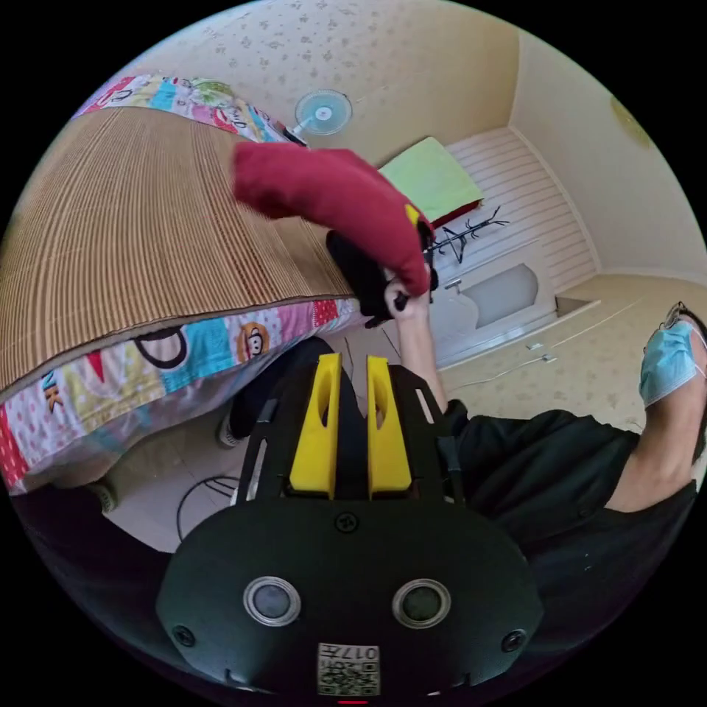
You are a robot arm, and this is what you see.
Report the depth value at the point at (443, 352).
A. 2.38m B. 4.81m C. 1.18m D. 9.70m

A

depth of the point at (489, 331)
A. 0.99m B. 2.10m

B

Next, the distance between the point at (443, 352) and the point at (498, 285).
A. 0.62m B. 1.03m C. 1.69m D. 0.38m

B

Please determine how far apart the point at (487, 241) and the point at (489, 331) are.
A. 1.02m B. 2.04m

A

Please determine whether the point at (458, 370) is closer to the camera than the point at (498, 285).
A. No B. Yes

B

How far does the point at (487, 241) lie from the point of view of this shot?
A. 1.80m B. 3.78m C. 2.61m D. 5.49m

A

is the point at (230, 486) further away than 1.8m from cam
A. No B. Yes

A

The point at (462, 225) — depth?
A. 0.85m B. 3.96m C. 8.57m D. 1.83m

D

